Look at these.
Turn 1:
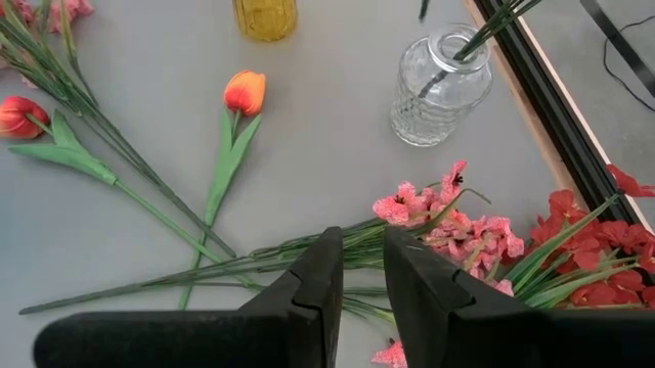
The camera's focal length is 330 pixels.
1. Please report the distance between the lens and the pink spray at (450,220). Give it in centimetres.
26.9 cm
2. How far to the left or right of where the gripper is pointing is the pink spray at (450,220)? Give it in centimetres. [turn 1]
right 8.6 cm
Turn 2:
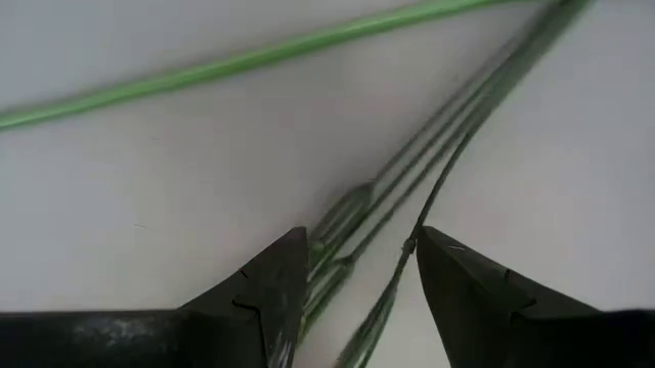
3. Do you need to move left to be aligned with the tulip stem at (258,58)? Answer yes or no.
yes
